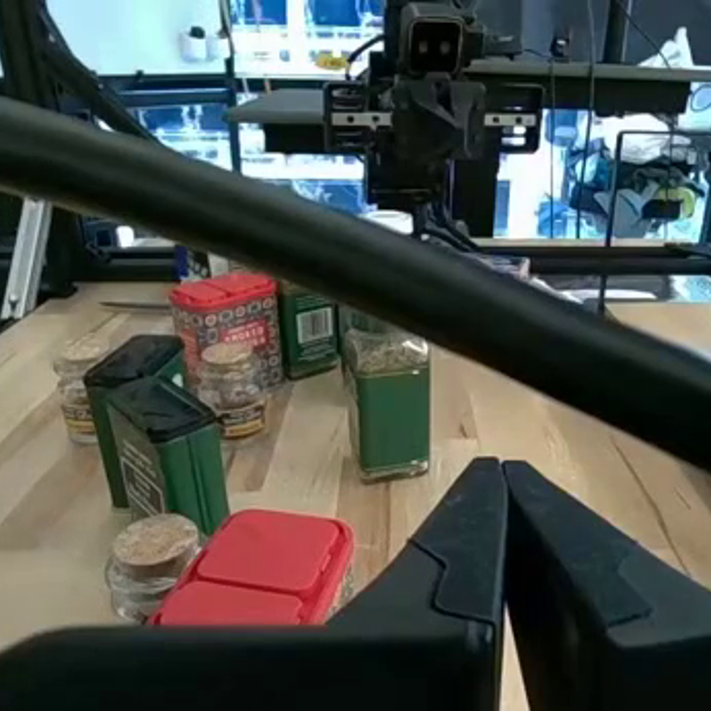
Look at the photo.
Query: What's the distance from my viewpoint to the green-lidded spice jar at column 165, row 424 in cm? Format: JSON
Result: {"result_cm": 29.1}
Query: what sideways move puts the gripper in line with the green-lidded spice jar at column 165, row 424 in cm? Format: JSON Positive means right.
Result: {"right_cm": -13.3}
